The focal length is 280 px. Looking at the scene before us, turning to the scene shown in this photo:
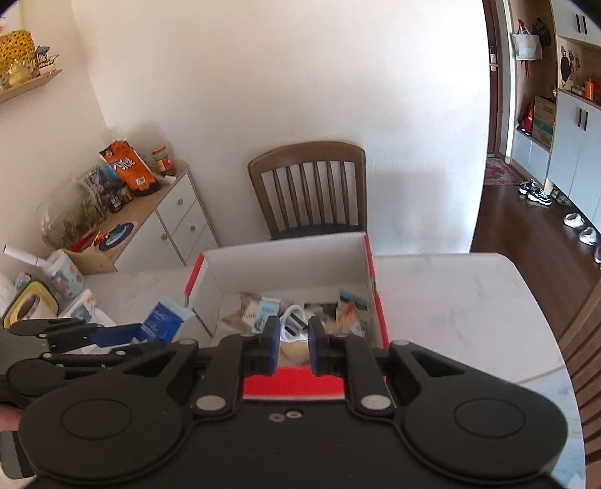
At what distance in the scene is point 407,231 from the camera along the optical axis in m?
1.24

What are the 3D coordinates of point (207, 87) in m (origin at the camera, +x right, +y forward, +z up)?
(-0.331, 0.880, 0.638)

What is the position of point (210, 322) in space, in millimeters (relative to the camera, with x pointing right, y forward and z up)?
(-145, 452, -110)

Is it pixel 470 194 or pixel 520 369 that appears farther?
pixel 470 194

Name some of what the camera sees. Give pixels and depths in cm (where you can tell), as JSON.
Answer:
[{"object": "box", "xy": [293, 384], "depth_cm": 31.2}, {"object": "small white looped cord", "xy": [293, 320]}]

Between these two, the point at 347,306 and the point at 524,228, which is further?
the point at 524,228

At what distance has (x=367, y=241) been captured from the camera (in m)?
0.40

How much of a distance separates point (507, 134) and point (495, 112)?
0.27 metres

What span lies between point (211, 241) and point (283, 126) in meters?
0.64

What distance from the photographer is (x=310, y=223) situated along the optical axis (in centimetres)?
121.4

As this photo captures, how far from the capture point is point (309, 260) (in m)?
0.46

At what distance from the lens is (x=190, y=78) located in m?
0.85

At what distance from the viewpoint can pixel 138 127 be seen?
98.8 centimetres

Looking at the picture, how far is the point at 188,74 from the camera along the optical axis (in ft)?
2.76

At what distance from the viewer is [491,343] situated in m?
0.33

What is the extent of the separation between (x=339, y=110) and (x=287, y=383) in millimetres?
927

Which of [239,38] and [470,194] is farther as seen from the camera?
[470,194]

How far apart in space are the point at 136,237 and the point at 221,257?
50.2 centimetres
